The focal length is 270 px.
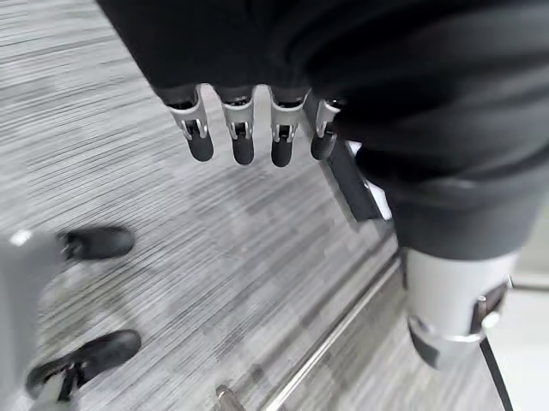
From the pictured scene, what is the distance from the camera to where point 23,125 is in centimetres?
49.8

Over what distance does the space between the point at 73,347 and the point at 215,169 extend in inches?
18.30

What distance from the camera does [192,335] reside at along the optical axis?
0.611 meters

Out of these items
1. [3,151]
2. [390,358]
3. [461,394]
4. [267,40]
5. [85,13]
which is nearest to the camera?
[267,40]

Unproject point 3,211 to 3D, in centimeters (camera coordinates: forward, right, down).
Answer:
(47.3, -49.5, -1.9)

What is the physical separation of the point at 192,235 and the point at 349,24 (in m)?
0.630

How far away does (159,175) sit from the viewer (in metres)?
0.608

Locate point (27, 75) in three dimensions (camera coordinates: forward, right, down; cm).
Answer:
(50.6, -48.5, -28.0)

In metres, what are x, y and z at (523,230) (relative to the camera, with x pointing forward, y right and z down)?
(0.046, 0.041, 0.002)

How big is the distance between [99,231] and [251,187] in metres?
0.358

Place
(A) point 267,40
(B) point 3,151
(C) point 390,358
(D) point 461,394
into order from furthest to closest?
(D) point 461,394 → (C) point 390,358 → (B) point 3,151 → (A) point 267,40

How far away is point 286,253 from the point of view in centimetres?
76.0

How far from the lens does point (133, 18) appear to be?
0.062 metres

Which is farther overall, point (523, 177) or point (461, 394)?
point (461, 394)

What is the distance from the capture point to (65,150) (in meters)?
0.528

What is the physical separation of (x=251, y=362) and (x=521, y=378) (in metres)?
1.366

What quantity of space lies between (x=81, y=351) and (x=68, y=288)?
0.121 m

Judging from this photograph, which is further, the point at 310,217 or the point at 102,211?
the point at 310,217

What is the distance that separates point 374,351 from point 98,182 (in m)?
0.923

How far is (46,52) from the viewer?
52.5 cm

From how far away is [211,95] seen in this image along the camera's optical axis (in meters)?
0.687

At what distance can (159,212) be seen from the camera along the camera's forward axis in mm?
601
